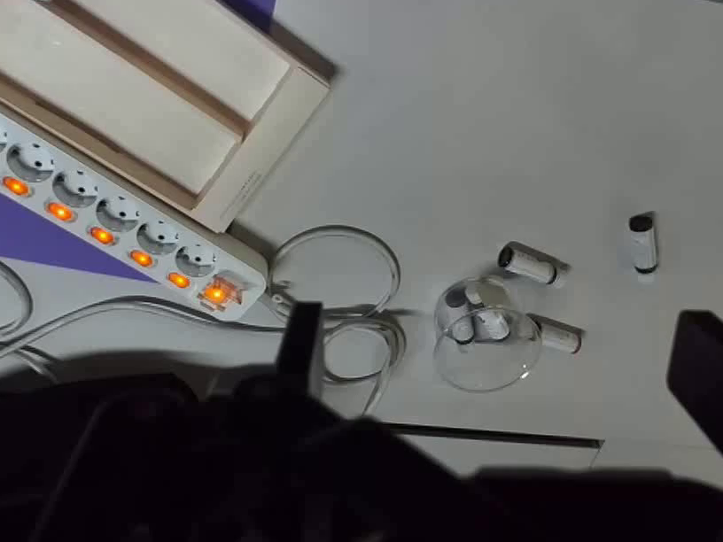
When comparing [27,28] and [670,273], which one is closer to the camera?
[27,28]

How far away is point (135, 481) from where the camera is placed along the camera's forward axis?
0.092 m

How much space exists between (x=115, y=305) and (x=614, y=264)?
546 mm

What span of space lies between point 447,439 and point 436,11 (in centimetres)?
55.2

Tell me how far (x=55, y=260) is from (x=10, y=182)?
11.4cm

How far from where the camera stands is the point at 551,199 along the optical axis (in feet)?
2.166

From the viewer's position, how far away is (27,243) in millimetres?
667

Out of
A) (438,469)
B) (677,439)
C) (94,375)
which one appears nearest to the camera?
(438,469)

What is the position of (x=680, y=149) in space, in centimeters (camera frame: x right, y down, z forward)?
(31.6, -12.1, 63.3)

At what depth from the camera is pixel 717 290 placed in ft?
2.426

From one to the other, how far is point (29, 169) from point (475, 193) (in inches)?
16.50

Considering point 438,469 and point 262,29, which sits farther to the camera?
point 262,29

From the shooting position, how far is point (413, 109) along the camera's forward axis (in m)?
0.599

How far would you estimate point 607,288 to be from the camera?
2.399ft

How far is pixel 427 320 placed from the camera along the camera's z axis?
74.8 centimetres

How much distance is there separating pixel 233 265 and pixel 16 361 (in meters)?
0.300

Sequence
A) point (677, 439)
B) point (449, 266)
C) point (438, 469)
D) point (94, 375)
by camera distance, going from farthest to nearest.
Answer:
point (677, 439) > point (94, 375) > point (449, 266) > point (438, 469)

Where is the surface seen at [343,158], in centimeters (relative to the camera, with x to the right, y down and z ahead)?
(-1.7, -10.9, 62.5)

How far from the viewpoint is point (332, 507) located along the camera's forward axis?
0.097 metres

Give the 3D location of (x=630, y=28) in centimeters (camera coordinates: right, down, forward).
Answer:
(23.7, -21.3, 56.1)

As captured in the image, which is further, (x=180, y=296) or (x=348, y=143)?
(x=180, y=296)

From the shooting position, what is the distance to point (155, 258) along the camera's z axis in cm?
64.1

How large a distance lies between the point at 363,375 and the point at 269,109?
1.157 ft
